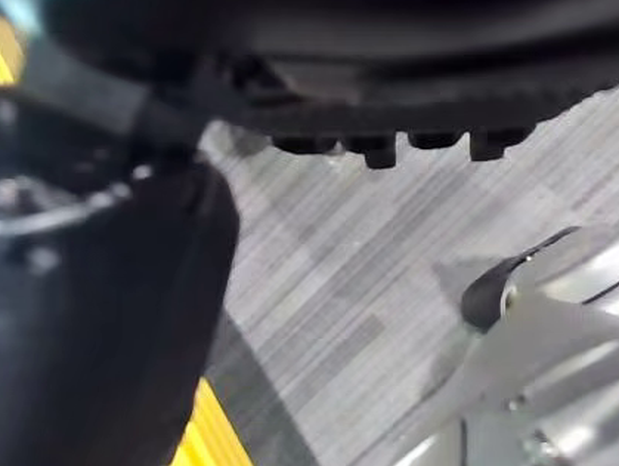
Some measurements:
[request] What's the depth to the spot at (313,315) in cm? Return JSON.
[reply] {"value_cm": 67.0}
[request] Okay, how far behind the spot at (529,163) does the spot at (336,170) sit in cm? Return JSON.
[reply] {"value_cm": 11.2}
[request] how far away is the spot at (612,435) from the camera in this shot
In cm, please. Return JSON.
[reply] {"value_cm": 8.9}
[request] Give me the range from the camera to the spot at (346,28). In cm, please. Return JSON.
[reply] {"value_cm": 4.8}
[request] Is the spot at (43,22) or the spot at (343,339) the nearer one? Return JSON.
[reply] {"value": "spot at (43,22)"}
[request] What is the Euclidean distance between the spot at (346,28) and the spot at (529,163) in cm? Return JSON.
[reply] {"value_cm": 59.5}
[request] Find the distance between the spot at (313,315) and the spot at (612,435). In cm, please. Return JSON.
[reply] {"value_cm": 58.9}
